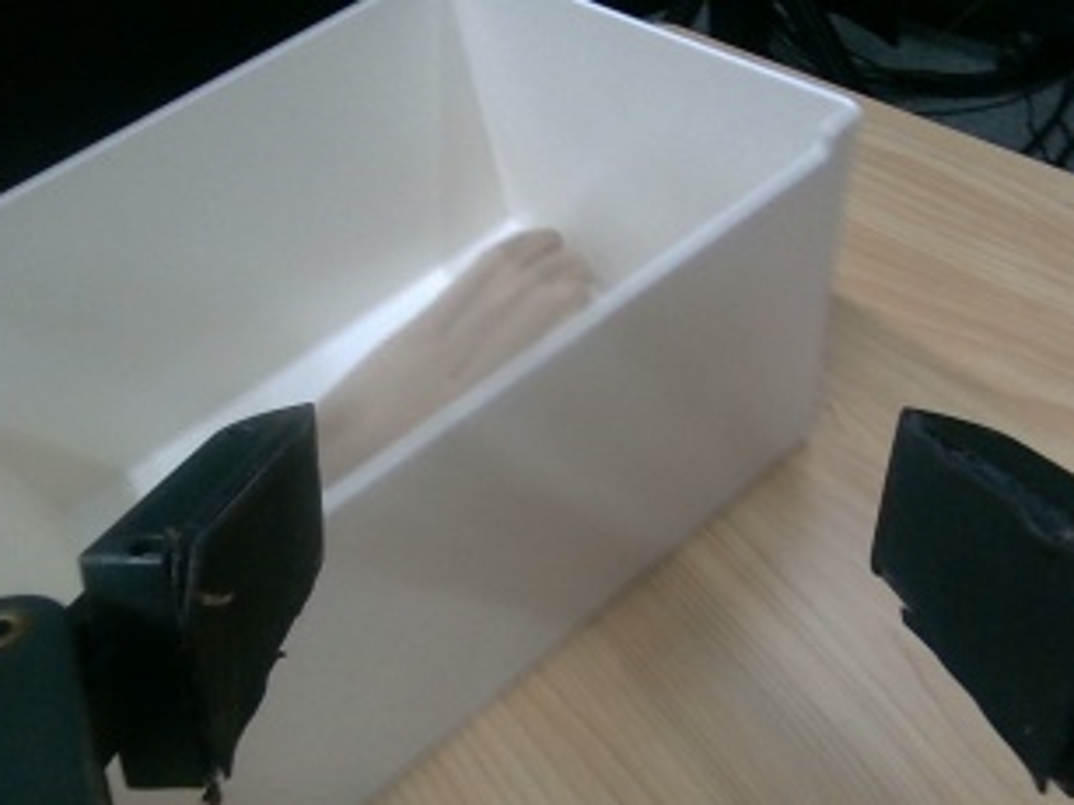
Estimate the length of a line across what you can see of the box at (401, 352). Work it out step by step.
Physical size ≈ 25.2 cm
Edges: (226, 73), (572, 625)
Apparent size = √((572 - 226)² + (625 - 73)²) = 651 px
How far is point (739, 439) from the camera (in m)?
0.270
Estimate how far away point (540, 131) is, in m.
0.338
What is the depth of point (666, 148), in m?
0.272
